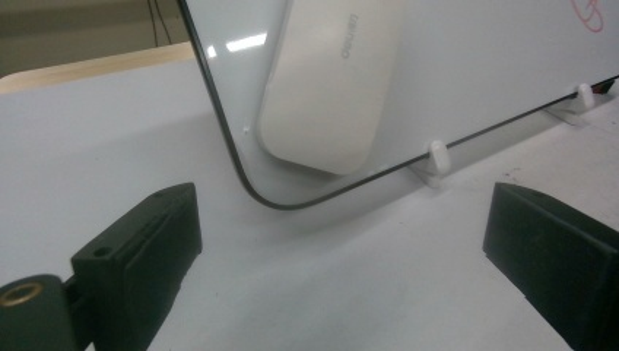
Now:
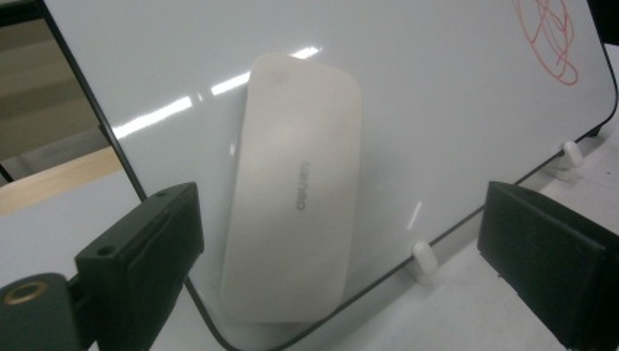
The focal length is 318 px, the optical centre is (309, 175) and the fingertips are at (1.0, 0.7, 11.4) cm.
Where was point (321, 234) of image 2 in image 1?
[359, 88]
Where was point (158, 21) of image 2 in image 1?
out of view
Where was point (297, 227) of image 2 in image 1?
[338, 75]
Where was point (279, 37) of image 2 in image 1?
out of view
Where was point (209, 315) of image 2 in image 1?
[239, 159]
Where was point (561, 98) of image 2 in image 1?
[584, 43]
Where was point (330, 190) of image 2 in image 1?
[373, 48]
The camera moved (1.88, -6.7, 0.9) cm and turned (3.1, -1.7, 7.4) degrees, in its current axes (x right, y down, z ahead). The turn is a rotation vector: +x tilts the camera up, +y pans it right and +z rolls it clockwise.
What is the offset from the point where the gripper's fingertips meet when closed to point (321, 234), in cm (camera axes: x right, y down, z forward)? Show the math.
Same point in image 1: (359, 88)
Lens distortion: small
Corrected for the turn = (359, 88) rotated by (-3.1, 1.7, -7.4) degrees = (357, 100)
Shift in y = 100 - 234 = -134 px
Pixels from centre = 100 - 175 = -75 px
Depth = (focal length × move down - pixels from centre × move ahead) / shift = (318 × (-6.7) - (-75) × 0.9) / (-134) = (-2130.6 - (-67.5)) / (-134) = -2063.1 / (-134) = 15.4 cm
Right of the camera = (x - centre x) × depth / focal length = (321 - 309) × 15.4 / 318 = 0.6 cm
Down from the camera = (y - centre y) × depth / focal length = (234 - 175) × 15.4 / 318 = 2.9 cm
Offset = (right, down, depth) - fingertips = (0.6, 2.9, 15.4) - (1.0, 0.7, 11.4) = (-0.4, 2.2, 4.0) cm
Would closing now pinch that exact spot? no
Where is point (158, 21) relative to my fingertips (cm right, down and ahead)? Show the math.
Same point in image 1: out of view, so can't triangulate
Estimated depth ≈ 15.8 cm
Right of the camera ≈ -7.6 cm
Down from the camera ≈ -7.8 cm
Offset = (right, down, depth) - fingertips = (-7.6, -7.8, 15.8) - (1.0, 0.7, 11.4) = (-8.6, -8.5, 4.4) cm
Would closing now pinch that exact spot? no
